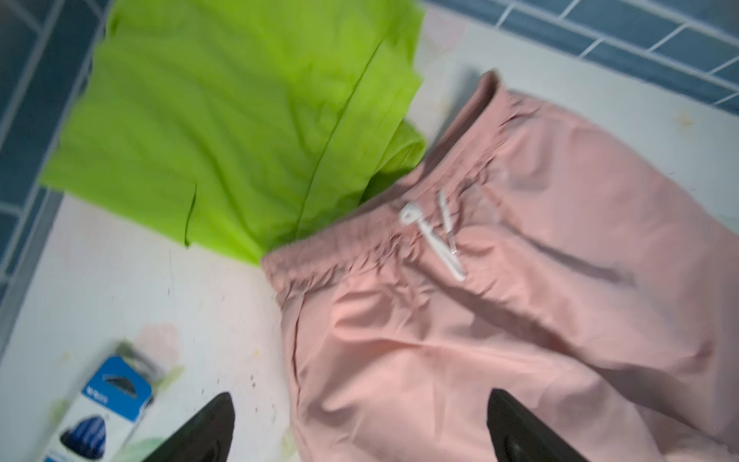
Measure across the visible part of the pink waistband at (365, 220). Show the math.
Actual span ≈ 30.9 cm
Edge pixels: (279, 292), (511, 100)
Span in the image = √((511 − 279)² + (292 − 100)²) = 301 px
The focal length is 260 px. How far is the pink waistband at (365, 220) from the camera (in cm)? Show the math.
Depth = focal length × actual span / span in the image = 260 × 30.9 / 301 = 26.7 cm
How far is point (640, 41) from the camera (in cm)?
32.2
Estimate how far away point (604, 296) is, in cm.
26.5
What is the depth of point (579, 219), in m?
0.301
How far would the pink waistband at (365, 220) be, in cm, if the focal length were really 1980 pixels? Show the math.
Depth = focal length × actual span / span in the image = 1980 × 30.9 / 301 = 203.3 cm
